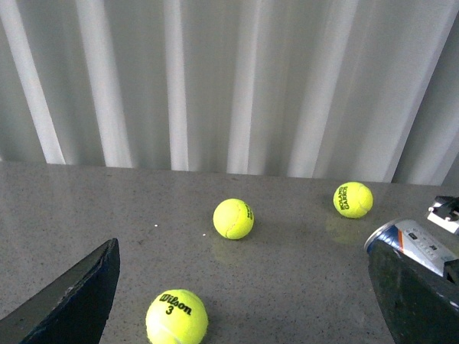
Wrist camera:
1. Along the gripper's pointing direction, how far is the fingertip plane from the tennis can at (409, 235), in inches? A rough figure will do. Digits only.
9
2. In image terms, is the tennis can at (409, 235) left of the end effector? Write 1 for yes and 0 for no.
0
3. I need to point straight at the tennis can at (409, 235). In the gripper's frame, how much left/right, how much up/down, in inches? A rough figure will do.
right: 10; down: 7
